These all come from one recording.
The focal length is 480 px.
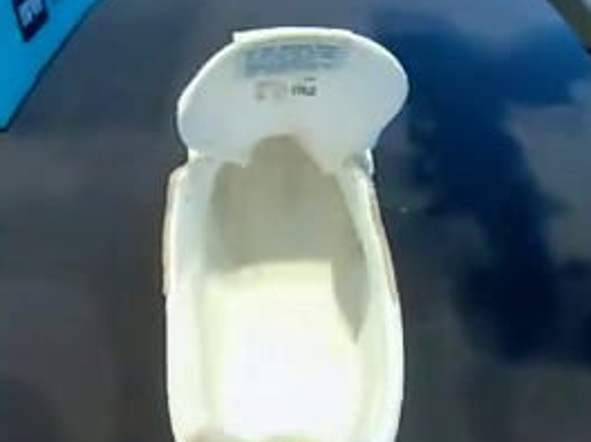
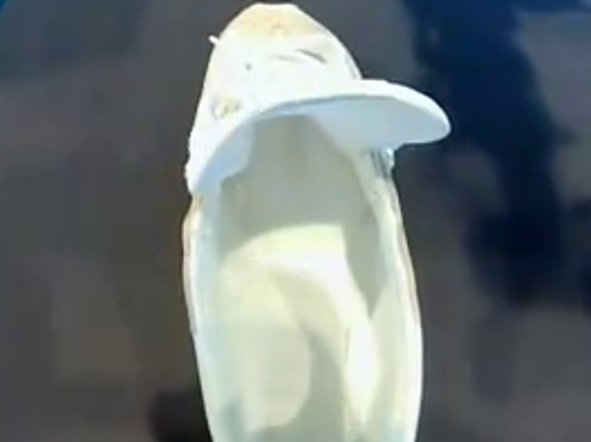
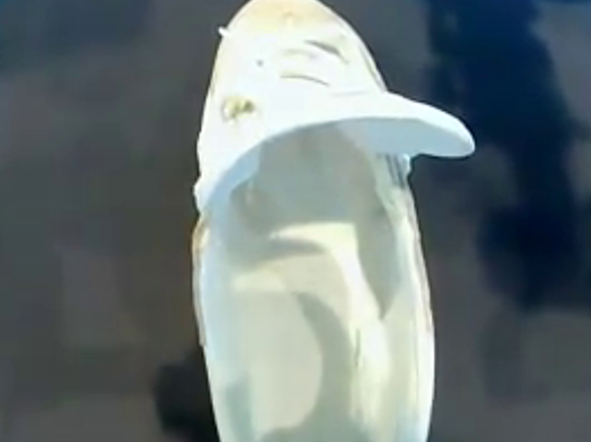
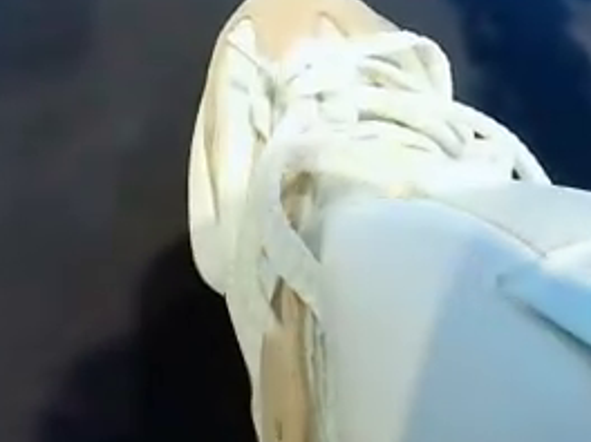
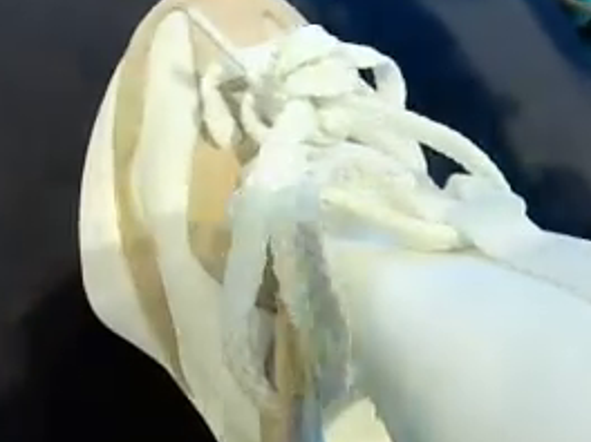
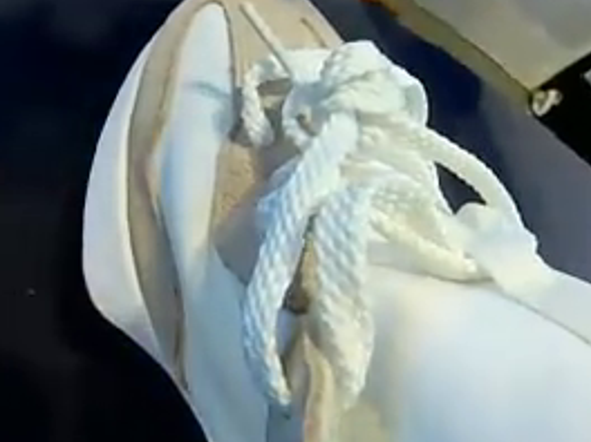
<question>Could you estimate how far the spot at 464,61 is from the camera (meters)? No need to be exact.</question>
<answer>2.23</answer>
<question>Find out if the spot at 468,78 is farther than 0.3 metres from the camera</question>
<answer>Yep.</answer>
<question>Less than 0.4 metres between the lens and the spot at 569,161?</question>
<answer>Nope.</answer>
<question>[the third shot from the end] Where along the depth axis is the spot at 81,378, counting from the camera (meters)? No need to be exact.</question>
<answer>0.17</answer>
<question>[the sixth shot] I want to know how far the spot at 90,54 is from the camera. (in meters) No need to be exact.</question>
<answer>0.26</answer>
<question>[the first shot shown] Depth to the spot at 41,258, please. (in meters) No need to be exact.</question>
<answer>0.28</answer>
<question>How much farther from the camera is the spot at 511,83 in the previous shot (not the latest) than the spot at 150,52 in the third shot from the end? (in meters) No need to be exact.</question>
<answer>0.09</answer>
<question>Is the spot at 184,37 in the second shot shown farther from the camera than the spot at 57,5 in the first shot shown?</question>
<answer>Nope.</answer>
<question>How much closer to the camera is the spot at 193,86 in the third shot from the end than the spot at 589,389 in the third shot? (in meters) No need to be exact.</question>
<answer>0.04</answer>
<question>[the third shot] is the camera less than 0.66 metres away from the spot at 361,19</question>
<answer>Yep.</answer>
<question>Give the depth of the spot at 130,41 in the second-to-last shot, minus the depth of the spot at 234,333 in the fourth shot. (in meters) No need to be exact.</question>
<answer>0.04</answer>
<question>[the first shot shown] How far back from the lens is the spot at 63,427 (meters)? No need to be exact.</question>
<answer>0.21</answer>
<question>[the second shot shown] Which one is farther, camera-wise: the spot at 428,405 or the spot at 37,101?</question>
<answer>spot at 37,101</answer>
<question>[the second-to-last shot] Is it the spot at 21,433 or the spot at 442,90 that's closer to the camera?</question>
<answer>spot at 21,433</answer>
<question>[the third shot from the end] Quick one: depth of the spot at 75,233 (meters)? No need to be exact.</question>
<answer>0.18</answer>
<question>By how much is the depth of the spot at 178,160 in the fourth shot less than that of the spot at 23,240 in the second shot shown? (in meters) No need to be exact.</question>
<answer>0.07</answer>
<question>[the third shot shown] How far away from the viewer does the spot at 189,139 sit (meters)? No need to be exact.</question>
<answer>0.28</answer>
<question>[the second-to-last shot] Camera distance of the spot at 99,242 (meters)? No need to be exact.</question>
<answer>0.17</answer>
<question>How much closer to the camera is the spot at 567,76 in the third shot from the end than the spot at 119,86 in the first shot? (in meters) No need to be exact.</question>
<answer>0.15</answer>
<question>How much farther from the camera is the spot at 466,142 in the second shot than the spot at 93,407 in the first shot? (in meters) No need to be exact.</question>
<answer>0.08</answer>
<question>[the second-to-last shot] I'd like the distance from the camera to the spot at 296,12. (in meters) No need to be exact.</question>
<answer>0.26</answer>
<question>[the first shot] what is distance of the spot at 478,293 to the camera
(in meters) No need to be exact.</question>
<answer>0.28</answer>
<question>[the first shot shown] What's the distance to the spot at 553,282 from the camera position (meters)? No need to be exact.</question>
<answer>0.29</answer>
